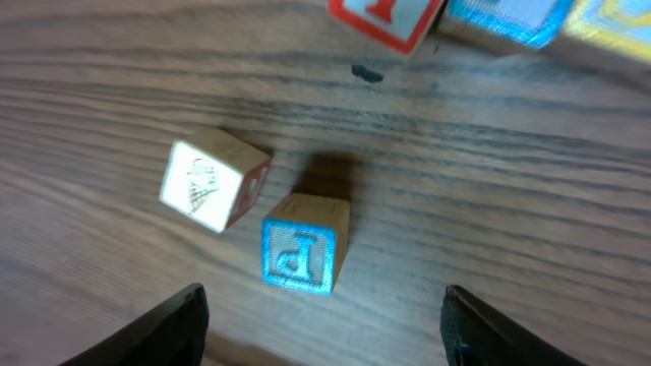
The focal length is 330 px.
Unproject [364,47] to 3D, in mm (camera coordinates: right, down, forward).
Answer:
(16, -52, 128)

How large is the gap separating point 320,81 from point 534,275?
4.75 inches

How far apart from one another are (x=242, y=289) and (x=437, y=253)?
0.340ft

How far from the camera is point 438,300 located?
15.2 cm

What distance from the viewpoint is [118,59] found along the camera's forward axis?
15.6 centimetres

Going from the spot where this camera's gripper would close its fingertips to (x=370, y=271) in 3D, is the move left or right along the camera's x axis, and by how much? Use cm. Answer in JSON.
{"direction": "right", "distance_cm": 2.3}

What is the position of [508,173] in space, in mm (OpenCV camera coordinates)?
(73, -3, 129)

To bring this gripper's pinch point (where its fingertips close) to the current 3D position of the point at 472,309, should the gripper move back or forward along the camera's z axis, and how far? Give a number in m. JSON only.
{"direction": "back", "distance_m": 0.019}

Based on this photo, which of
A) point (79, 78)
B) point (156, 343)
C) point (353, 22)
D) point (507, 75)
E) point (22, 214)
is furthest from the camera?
point (22, 214)

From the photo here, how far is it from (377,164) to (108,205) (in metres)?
0.153

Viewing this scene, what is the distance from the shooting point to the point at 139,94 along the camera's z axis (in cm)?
15.9

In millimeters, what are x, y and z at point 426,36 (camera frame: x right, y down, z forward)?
(39, -54, 122)

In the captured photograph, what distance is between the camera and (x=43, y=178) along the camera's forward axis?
0.192m

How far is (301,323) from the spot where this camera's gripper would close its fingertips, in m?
0.092

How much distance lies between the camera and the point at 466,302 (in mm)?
80

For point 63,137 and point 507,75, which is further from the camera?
point 63,137

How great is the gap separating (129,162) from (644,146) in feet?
0.730

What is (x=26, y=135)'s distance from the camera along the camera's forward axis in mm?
185

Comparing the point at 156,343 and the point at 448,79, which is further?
the point at 448,79

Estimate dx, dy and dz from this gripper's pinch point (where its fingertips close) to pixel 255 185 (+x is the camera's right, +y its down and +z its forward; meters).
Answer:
(-0.029, -0.033, 0.051)

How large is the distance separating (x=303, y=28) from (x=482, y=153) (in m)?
0.086

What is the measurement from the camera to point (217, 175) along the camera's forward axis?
0.127m

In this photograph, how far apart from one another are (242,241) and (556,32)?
15.0cm

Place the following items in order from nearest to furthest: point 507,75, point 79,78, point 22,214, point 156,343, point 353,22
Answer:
point 156,343, point 353,22, point 507,75, point 79,78, point 22,214

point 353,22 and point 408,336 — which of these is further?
point 408,336

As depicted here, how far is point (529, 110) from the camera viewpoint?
0.120 meters

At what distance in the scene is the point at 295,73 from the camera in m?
0.138
